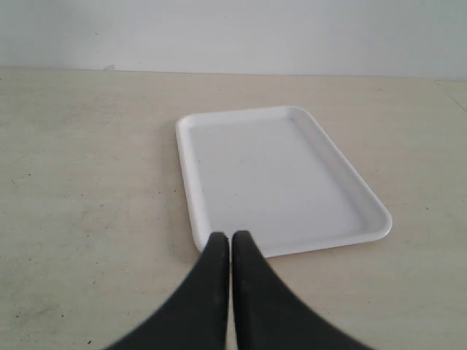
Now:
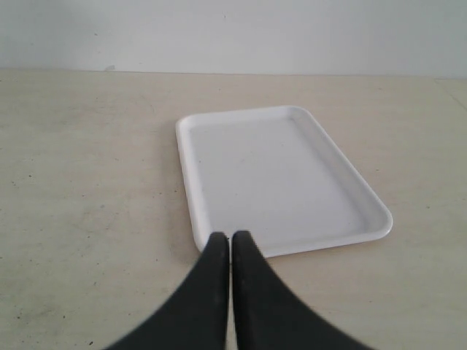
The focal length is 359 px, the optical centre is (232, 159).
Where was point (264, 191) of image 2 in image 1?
[264, 191]
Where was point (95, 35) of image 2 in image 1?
[96, 34]
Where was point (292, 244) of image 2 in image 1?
[292, 245]
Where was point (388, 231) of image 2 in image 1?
[387, 232]
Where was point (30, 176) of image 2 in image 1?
[29, 174]
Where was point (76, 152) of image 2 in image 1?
[76, 151]
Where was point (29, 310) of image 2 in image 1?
[28, 310]
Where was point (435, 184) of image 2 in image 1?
[435, 185]
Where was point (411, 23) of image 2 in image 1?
[411, 25]
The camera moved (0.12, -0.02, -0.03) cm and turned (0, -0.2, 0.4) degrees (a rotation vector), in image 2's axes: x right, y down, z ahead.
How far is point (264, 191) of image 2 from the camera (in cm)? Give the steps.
Same point in image 1: (264, 191)
Lens distortion: small
Corrected for the turn = (264, 191) rotated by (0, 0.2, -0.4) degrees = (265, 191)
Parallax in x = 265 - 264 = 1 px, too small to triangulate
Estimated depth ~ 40.7 cm
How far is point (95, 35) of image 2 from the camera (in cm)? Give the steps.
Same point in image 1: (96, 34)
Lens distortion: small
Corrected for the turn = (96, 34) rotated by (0, 0.2, -0.4) degrees = (97, 35)
Parallax in x = 97 - 95 = 2 px, too small to triangulate
Estimated depth ~ 64.1 cm
